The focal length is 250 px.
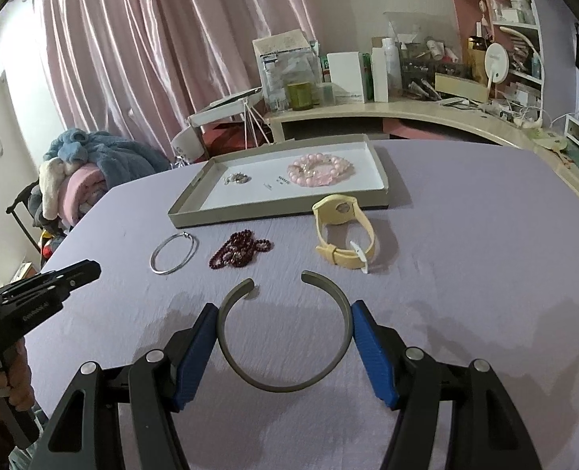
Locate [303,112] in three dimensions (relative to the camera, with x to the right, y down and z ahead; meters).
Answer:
(0.046, -0.391, 0.718)

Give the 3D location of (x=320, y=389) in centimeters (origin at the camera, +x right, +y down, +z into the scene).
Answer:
(2.2, 10.6, 14.5)

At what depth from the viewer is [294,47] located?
71.0cm

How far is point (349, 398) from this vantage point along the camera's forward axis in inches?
5.35

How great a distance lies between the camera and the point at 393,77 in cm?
76.3

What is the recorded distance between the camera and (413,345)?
152 mm

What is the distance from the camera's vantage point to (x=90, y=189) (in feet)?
2.645

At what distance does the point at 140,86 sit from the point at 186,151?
670 millimetres

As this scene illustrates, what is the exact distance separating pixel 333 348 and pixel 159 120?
131.9cm

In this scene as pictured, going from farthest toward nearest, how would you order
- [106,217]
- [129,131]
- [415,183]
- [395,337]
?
[129,131]
[106,217]
[415,183]
[395,337]

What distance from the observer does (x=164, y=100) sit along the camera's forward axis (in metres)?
0.977

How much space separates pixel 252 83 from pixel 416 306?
1110mm

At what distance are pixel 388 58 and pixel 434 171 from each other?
737 millimetres

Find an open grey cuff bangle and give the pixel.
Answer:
(286, 383)

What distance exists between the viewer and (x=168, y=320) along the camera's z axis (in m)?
0.216

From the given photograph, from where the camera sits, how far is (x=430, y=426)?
0.040 metres

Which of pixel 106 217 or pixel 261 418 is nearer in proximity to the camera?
pixel 261 418

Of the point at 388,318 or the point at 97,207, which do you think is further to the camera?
the point at 97,207
